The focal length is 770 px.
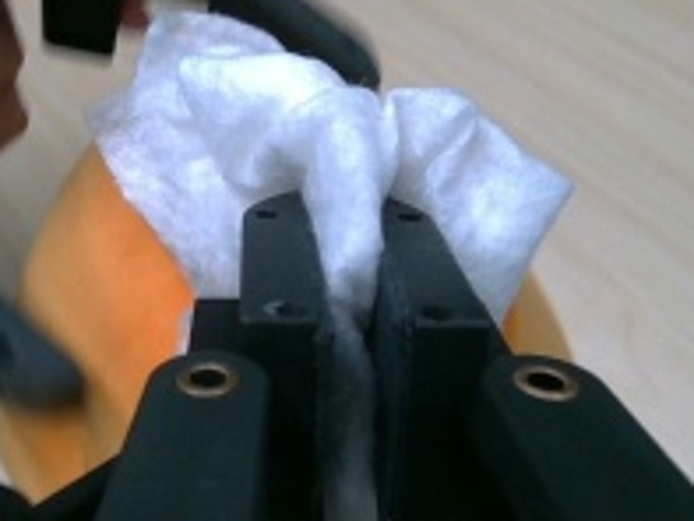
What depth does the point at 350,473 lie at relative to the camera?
8.9 cm

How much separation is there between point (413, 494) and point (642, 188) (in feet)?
0.79

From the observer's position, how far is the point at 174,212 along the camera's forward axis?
0.12 m

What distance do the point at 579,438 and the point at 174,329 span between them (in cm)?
6.5

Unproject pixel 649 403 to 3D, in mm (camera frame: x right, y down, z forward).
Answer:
(88, 41, 240)

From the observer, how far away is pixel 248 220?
9.4 cm

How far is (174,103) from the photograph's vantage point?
0.404 ft

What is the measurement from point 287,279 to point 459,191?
0.159 feet

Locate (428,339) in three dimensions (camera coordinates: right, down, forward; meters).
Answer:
(0.007, 0.007, 0.075)

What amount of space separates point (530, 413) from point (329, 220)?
0.04 metres

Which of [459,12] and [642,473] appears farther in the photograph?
[459,12]

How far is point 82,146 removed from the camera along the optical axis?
0.32 m

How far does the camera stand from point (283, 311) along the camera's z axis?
0.252 feet

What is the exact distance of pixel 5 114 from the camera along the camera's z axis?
0.19 meters

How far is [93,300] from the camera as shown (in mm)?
114

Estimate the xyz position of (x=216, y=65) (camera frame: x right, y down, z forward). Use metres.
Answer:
(-0.021, -0.031, 0.118)

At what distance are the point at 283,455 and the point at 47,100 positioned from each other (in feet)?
1.00

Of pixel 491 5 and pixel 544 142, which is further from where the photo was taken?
pixel 491 5

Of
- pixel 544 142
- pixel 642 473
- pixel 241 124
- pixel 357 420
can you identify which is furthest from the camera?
pixel 544 142

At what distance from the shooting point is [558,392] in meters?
0.07

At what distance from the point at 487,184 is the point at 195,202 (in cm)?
4.6

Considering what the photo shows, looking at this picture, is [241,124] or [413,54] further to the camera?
[413,54]

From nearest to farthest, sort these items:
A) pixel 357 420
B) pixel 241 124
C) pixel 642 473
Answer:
pixel 642 473, pixel 357 420, pixel 241 124
